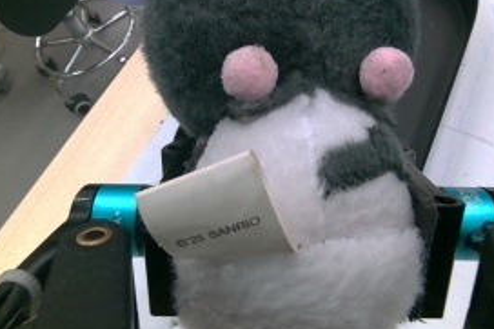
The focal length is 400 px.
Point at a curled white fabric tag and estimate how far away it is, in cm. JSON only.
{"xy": [209, 213], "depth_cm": 5.4}
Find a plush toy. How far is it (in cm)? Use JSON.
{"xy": [280, 26], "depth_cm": 6.4}
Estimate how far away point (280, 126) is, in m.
0.062
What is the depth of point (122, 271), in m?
0.061
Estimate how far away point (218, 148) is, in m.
0.067
